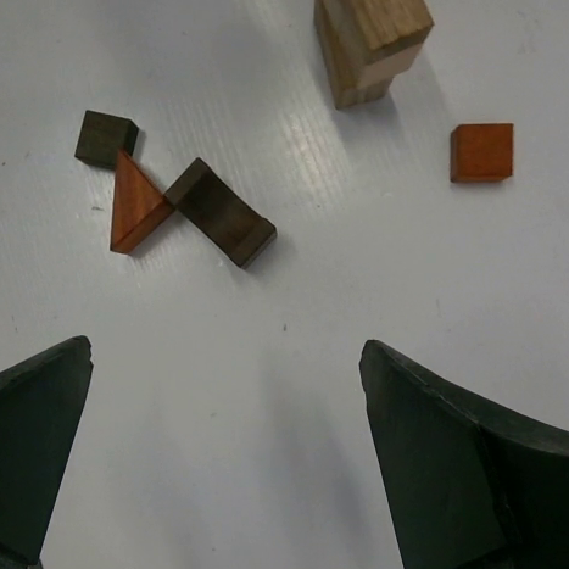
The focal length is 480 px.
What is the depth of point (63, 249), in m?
0.301
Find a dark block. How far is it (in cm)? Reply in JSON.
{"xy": [105, 134], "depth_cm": 28.4}
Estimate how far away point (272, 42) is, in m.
0.289
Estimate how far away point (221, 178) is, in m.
0.276
